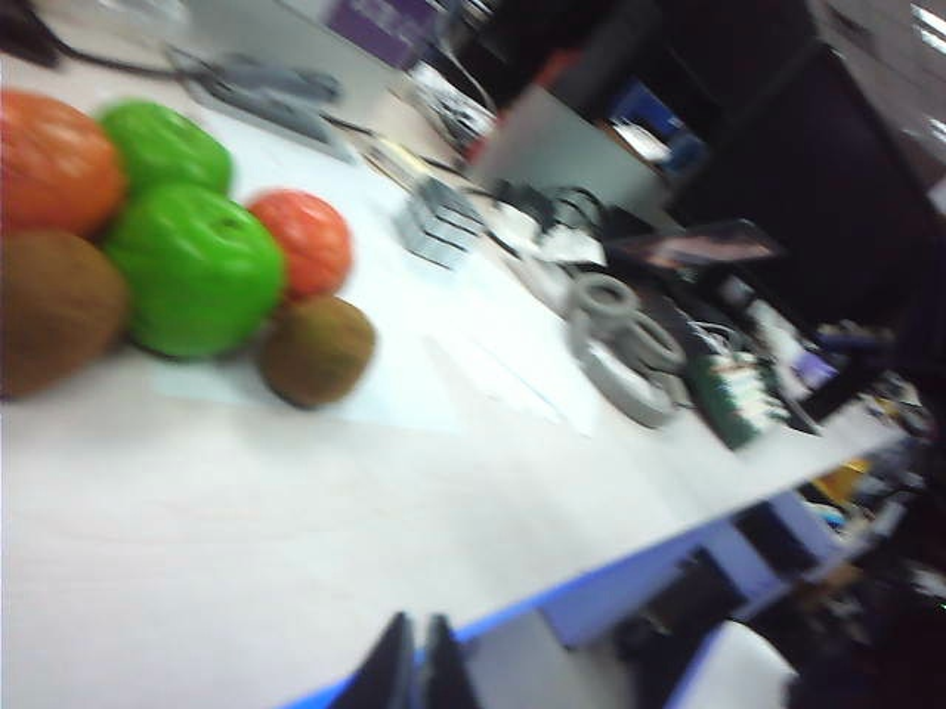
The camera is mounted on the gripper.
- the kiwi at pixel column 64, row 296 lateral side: Left
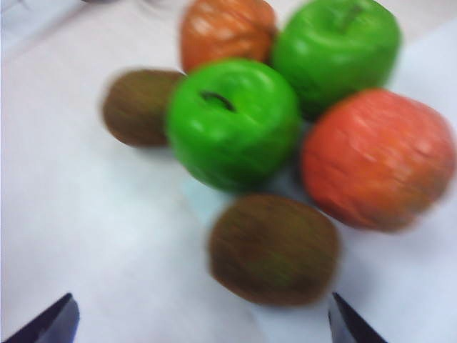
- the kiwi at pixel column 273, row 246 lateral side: Right
